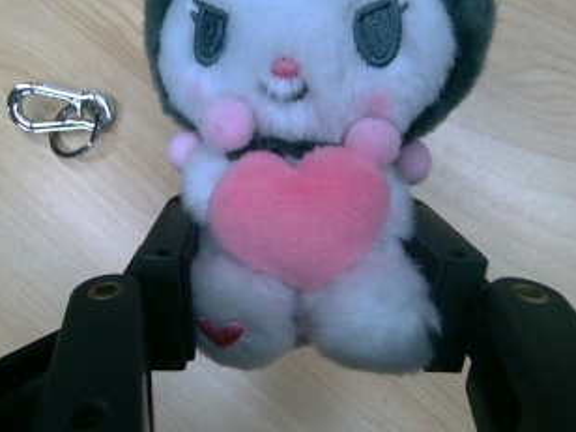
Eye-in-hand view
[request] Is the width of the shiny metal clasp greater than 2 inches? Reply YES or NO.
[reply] NO.
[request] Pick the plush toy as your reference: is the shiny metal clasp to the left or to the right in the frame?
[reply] Left.
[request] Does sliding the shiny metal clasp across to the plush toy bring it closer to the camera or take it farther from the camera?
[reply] Closer.
